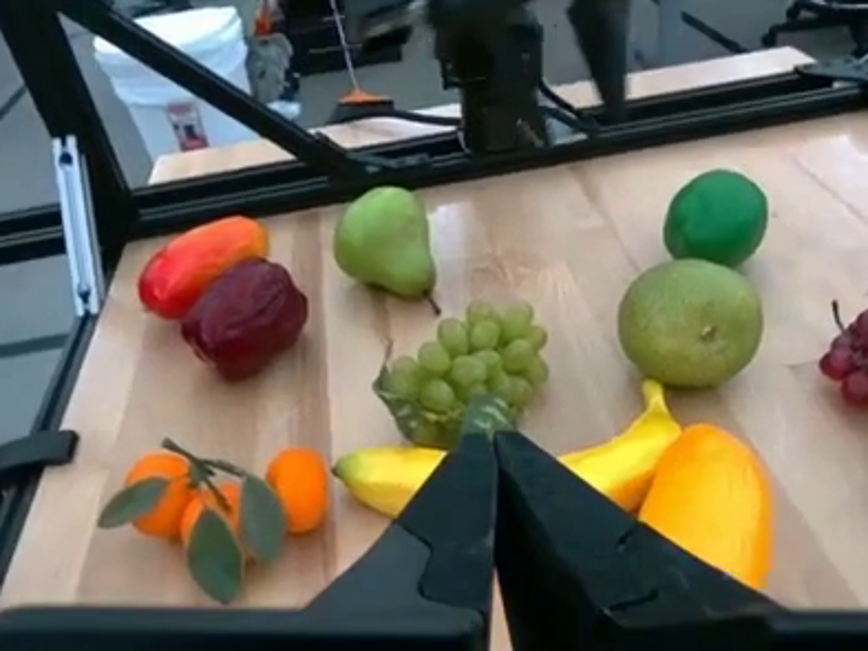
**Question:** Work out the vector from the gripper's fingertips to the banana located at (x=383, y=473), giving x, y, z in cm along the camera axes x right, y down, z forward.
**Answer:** -2.9, 5.3, 26.4

